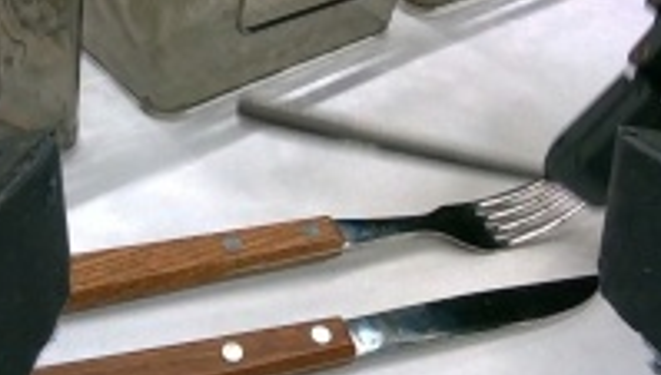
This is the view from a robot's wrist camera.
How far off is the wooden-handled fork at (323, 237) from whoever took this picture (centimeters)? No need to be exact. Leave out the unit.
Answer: 24
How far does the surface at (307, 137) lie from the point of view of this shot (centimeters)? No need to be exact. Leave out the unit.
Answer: 29
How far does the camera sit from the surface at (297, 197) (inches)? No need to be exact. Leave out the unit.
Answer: 11
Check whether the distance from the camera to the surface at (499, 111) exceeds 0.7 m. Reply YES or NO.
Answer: NO
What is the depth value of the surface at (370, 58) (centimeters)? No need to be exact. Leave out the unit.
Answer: 35
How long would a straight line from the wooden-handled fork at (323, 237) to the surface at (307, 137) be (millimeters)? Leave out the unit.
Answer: 66
